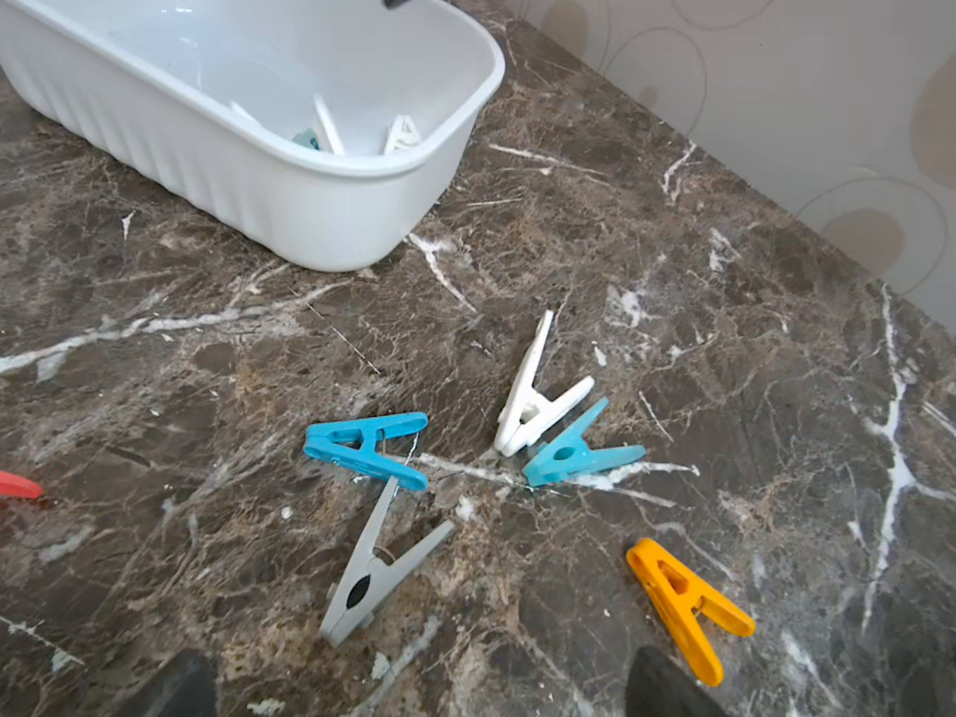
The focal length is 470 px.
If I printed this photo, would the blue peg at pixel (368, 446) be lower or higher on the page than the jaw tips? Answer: higher
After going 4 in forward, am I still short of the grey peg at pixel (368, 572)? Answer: no
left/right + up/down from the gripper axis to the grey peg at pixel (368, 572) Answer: left 0.6 in; down 1.1 in
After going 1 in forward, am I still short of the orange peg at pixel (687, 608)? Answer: yes
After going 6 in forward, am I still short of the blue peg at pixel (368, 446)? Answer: no
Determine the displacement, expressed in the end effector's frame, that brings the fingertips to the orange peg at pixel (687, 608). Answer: right 4.0 in; down 2.1 in; forward 2.5 in
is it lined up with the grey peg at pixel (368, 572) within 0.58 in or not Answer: no
